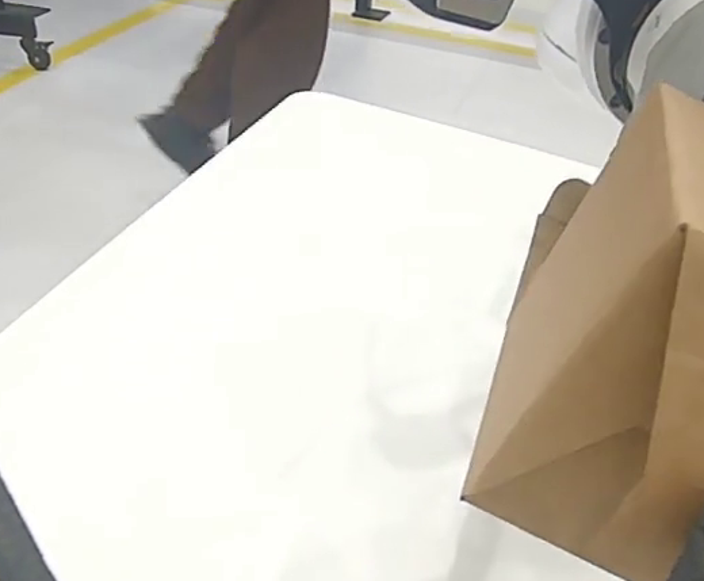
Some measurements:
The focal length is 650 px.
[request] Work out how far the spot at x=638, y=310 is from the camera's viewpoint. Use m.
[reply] I'd say 0.113 m.
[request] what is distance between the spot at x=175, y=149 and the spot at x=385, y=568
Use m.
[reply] My estimate is 1.824 m.
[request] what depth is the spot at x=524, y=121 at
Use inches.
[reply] Roughly 95.4 in from the viewpoint.
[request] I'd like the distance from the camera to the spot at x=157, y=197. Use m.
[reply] Roughly 1.811 m from the viewpoint.
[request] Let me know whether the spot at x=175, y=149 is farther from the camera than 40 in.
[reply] Yep.
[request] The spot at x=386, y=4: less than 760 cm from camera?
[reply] Yep.
